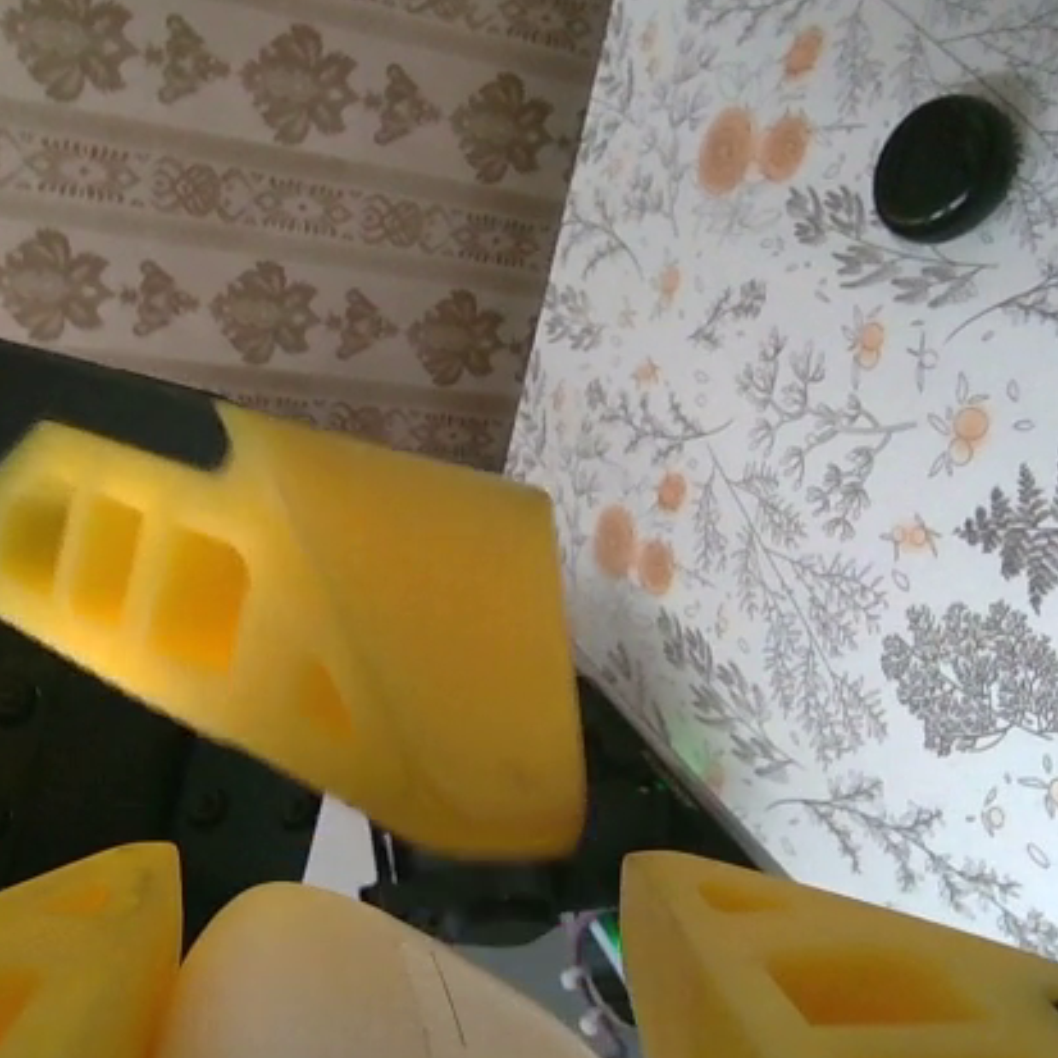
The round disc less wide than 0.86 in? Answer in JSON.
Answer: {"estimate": false}
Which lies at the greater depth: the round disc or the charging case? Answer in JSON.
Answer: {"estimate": "round disc"}
